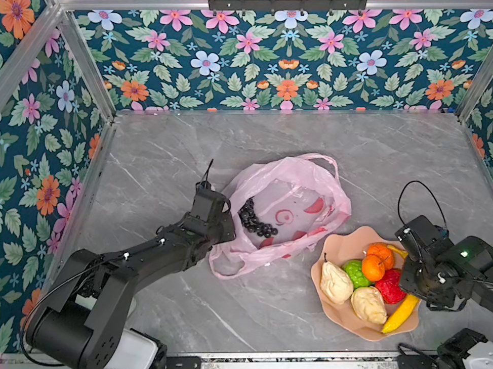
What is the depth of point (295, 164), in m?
0.908
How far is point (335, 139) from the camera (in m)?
1.166
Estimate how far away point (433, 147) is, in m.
1.145
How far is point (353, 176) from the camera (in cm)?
107.6
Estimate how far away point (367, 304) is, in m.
0.783
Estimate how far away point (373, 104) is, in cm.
126.1
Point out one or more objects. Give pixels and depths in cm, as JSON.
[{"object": "green fake custard apple", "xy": [354, 267], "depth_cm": 83.8}, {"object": "pale round fake fruit", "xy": [336, 282], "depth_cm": 79.6}]
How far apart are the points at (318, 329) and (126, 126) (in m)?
0.837
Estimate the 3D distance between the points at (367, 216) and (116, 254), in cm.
68.3
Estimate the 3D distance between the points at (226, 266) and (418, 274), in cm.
44.2
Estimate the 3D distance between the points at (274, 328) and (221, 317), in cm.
12.1
